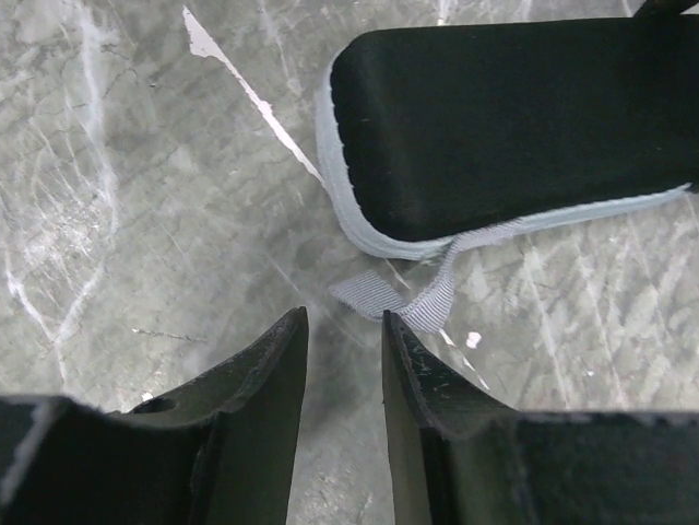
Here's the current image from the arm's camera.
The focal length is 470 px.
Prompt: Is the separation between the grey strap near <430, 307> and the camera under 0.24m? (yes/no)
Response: yes

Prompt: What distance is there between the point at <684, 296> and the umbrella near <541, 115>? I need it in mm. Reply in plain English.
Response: The Euclidean distance from the point at <684, 296> to the umbrella near <541, 115> measures 138mm.

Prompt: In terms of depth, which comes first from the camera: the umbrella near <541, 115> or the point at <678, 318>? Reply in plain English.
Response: Of the umbrella near <541, 115> and the point at <678, 318>, the lower depth value goes to the umbrella near <541, 115>.

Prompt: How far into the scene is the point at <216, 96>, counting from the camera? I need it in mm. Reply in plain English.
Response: Relative to the camera, the point at <216, 96> sits at a depth of 185mm.

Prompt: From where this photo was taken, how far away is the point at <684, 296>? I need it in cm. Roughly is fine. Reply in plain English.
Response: The distance from the camera to the point at <684, 296> is 23cm.

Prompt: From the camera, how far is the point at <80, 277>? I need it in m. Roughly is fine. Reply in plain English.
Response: The point at <80, 277> lies at roughly 0.17m from the camera.

